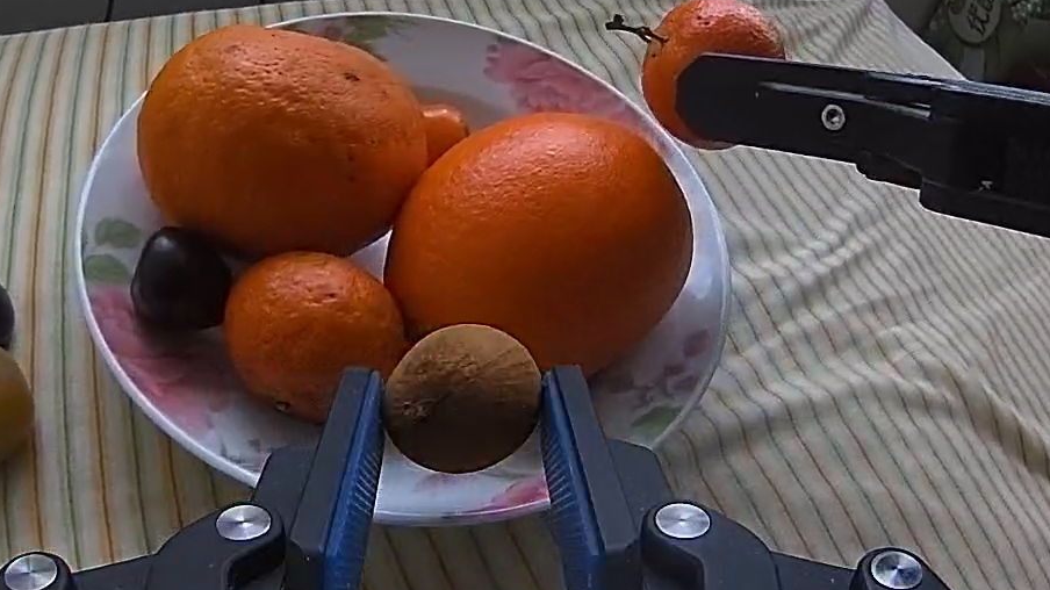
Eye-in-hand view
Query: Which way should the camera pan to push the floral plate @ (182, 382) out of the frame as quickly as possible: left or right?
Result: Right
Query: If this photo were rotated 360 degrees, which side would the floral plate @ (182, 382) be on, right or left?
Result: Left
